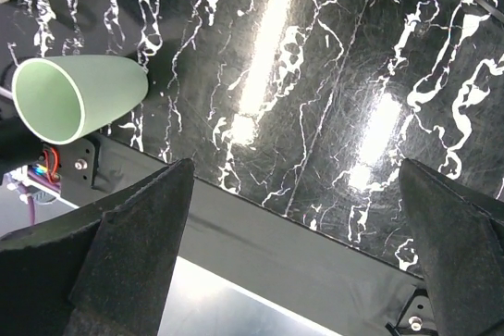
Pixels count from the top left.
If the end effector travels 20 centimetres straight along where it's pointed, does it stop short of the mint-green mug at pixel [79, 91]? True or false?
false
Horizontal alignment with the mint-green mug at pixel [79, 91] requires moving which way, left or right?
left
